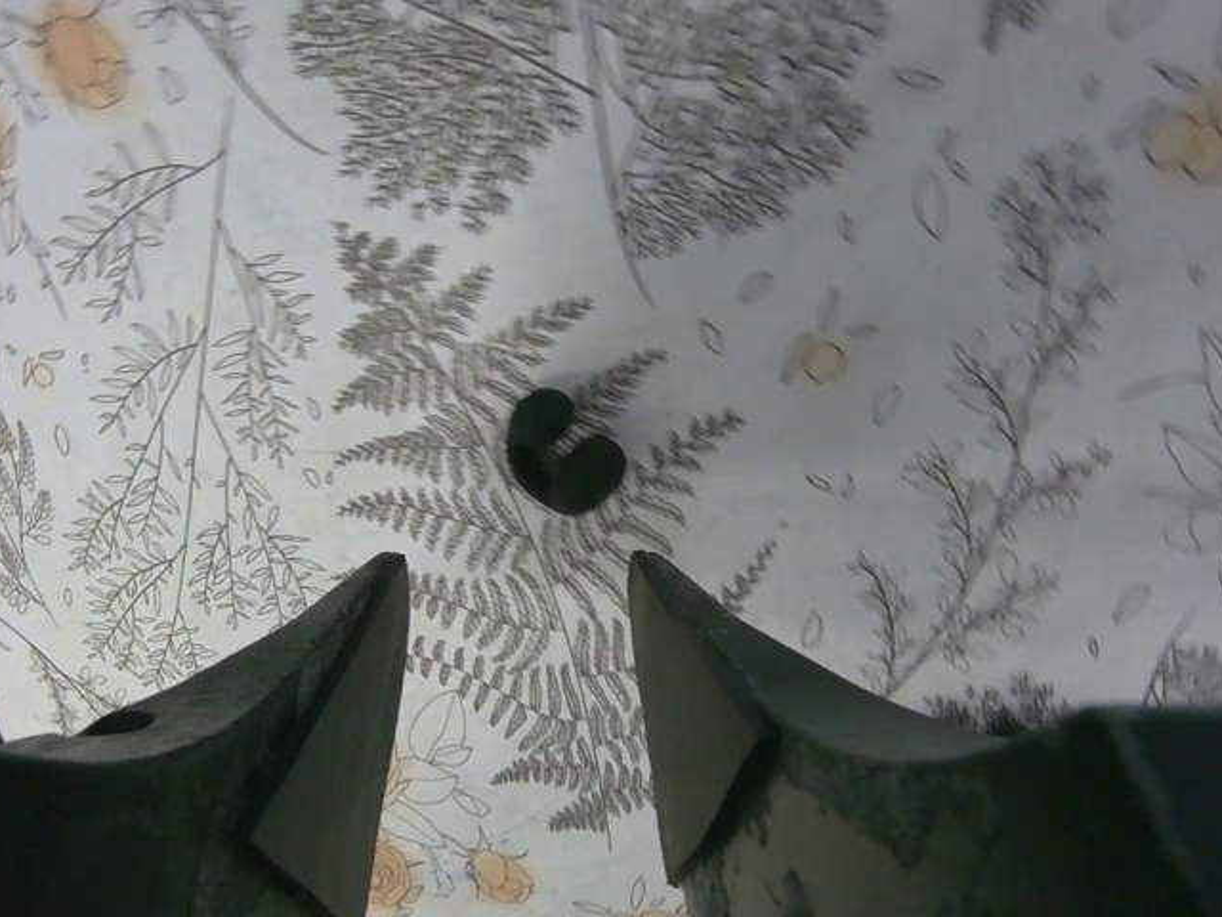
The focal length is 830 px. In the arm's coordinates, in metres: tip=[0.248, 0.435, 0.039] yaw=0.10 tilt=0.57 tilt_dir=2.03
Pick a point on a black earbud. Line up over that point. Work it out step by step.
Black earbud: at (566, 482)
Where the gripper would land: (545, 513)
Error right in the image ~ 0.004 m
Error up in the image ~ 0.008 m
Image right, in the arm's axes = (cos(yaw), sin(yaw)) = (cos(0.10), sin(0.10)) = (0.995, 0.100)
Image up, in the arm's axes = (-sin(yaw), cos(yaw)) = (-0.100, 0.995)
Move = error right * image right + error up * image up = 0.004 * (0.995, 0.100) + 0.008 * (-0.100, 0.995) = (0.003, 0.008) m
New position = tip + move = (0.248, 0.435) + (0.003, 0.008) = (0.251, 0.443) m
Length of the move = sqrt(0.003**2 + 0.008**2) = 0.009 m
Lined up before moving (within 0.02 m)? 0.009 < 0.02, so yes
